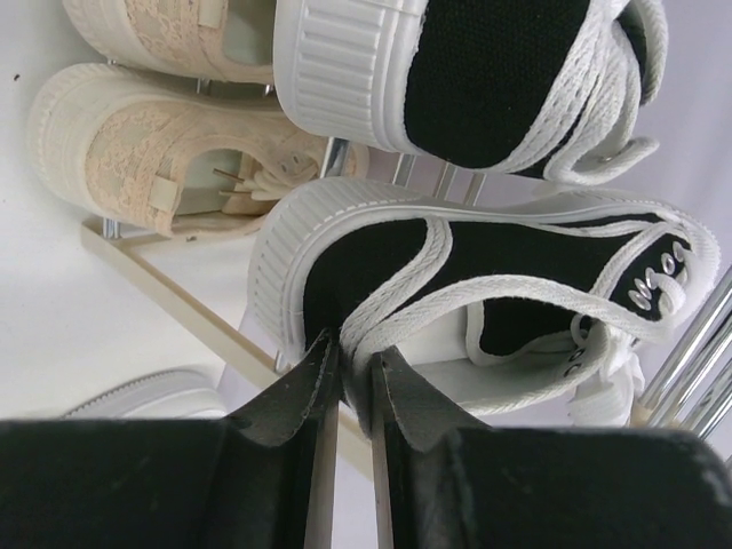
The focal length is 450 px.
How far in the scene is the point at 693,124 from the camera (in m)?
0.280

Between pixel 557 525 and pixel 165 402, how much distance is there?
1.406ft

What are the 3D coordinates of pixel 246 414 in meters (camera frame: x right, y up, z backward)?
(-0.021, -0.024, -0.079)

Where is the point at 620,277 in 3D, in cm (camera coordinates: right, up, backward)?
(8.2, 0.0, -14.3)

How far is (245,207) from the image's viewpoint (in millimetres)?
262

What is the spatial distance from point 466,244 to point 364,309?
0.040 metres

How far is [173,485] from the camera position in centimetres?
3.1

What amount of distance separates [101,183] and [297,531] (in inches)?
8.17

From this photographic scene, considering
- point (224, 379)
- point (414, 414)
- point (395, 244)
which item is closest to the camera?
point (414, 414)

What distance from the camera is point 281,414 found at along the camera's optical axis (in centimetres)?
7.9

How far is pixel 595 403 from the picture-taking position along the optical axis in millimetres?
161

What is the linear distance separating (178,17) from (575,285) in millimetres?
189

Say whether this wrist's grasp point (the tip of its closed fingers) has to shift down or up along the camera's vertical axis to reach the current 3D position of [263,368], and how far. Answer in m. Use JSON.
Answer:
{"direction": "down", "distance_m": 0.024}

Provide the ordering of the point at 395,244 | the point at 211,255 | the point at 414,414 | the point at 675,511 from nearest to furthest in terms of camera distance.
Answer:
the point at 675,511
the point at 414,414
the point at 395,244
the point at 211,255

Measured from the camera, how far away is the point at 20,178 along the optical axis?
257 mm

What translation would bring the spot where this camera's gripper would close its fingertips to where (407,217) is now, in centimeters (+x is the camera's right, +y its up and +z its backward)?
(1.8, 4.0, -0.2)

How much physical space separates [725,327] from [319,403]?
0.920 feet

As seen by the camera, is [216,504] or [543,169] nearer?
[216,504]

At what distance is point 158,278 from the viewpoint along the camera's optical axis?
267 millimetres

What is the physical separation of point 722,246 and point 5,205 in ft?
1.422

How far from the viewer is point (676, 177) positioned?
0.286 meters

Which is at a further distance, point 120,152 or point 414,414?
point 120,152

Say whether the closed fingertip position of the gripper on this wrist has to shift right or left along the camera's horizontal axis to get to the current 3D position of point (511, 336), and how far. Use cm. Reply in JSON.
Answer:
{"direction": "right", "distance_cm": 6.1}

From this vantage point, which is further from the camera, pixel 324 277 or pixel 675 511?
pixel 324 277

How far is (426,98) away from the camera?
0.341 ft

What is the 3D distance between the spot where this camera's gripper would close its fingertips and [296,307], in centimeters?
2.2

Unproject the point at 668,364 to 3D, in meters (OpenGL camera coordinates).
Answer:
(0.187, -0.053, -0.273)
